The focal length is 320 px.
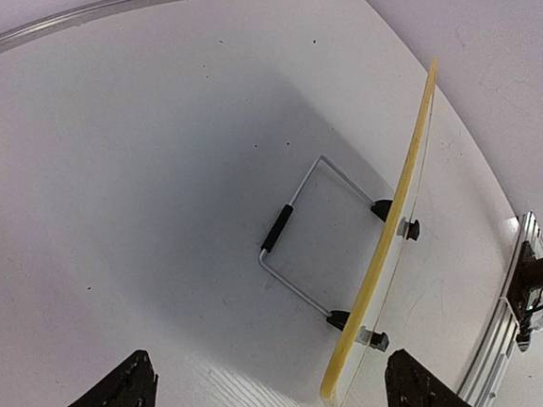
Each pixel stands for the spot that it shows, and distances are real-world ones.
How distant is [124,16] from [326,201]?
35.6cm

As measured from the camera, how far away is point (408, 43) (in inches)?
25.69

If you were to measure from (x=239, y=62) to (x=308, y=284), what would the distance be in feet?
0.945

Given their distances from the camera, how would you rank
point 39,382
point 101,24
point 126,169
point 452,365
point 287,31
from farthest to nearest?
point 287,31 → point 452,365 → point 101,24 → point 126,169 → point 39,382

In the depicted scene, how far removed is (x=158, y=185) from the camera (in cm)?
29.2

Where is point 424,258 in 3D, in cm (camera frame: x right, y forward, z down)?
(21.6, 41.5, 7.8)

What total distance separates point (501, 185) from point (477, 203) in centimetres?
18.3

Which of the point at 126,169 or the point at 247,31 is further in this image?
the point at 247,31

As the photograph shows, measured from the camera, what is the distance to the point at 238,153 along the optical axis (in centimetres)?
34.2

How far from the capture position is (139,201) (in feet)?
0.916

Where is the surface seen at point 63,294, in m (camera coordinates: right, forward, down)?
(-0.173, 0.222, 0.075)

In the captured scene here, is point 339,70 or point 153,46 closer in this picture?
point 153,46

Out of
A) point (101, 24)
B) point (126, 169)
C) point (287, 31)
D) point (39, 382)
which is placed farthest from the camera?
point (287, 31)

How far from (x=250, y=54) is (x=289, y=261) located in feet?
0.918

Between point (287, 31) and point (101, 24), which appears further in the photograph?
point (287, 31)

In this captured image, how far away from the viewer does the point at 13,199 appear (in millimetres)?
225

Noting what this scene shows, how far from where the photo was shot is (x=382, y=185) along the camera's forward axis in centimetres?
42.4

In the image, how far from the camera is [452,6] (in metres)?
0.534

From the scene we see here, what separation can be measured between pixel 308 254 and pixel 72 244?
0.765ft

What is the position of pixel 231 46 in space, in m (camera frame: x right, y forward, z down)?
(-0.054, 0.398, -0.212)

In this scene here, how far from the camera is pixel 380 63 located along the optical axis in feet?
1.793

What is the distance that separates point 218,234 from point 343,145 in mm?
215

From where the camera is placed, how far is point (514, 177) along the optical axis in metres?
0.615
